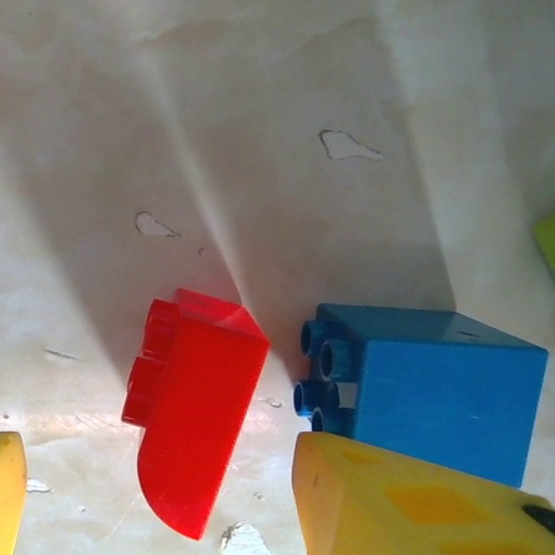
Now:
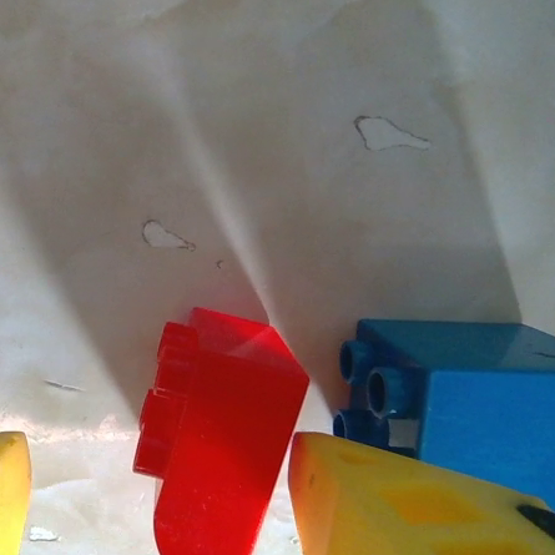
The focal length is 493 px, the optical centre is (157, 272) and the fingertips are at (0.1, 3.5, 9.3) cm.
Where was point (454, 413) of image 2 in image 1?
[387, 376]
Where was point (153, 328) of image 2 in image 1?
[141, 305]
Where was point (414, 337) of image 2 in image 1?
[364, 318]
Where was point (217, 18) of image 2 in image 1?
[206, 41]
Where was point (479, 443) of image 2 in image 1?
[407, 402]
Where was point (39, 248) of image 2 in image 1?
[45, 233]
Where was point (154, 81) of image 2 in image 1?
[149, 92]
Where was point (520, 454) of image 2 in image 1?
[440, 412]
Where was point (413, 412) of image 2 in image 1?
[354, 375]
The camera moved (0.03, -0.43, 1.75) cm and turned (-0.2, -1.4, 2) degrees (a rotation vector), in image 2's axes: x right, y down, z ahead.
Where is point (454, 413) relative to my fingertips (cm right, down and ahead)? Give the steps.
Match in image 1: (387, 376)
Lens distortion: small
Corrected for the turn = (387, 376) rotated by (0.2, 1.4, -2) degrees = (405, 367)
Disparity in x = 405 - 454 = -49 px
Pixels from centre = 405 - 157 = 248 px
Depth = (focal length × move right - pixels from centre × move ahead) / disparity = (493 × 0.03 - 248 × 1.75) / (-49) = (14.79 - 434) / (-49) = -419.21 / (-49) = 8.6 cm
Right of the camera = (x - centre x) × depth / focal length = (454 - 157) × 8.6 / 493 = 5.2 cm
Down from the camera = (y - centre y) × depth / focal length = (413 - 272) × 8.6 / 493 = 2.5 cm
Offset = (right, down, depth) - fingertips = (5.2, 2.5, 8.6) - (0.1, 3.5, 9.3) = (5.1, -1.0, -0.7) cm
Between the fingers? no
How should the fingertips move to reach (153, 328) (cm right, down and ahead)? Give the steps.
Match in image 1: (141, 305)
Lens distortion: small
Corrected for the turn = (141, 305) rotated by (0.2, 1.4, -2) degrees = (154, 304)
Disparity in y = 304 - 328 = -24 px
Pixels from centre = 304 - 272 = 32 px
Depth = (focal length × move down - pixels from centre × move ahead) / disparity = (493 × (-0.43) - 32 × 1.75) / (-24) = (-211.99 - 56) / (-24) = -267.99 / (-24) = 11.2 cm
Right of the camera = (x - centre x) × depth / focal length = (153 - 157) × 11.2 / 493 = -0.1 cm
Down from the camera = (y - centre y) × depth / focal length = (328 - 272) × 11.2 / 493 = 1.3 cm
Offset = (right, down, depth) - fingertips = (-0.1, 1.3, 11.2) - (0.1, 3.5, 9.3) = (-0.2, -2.2, 1.9) cm
Between the fingers? no
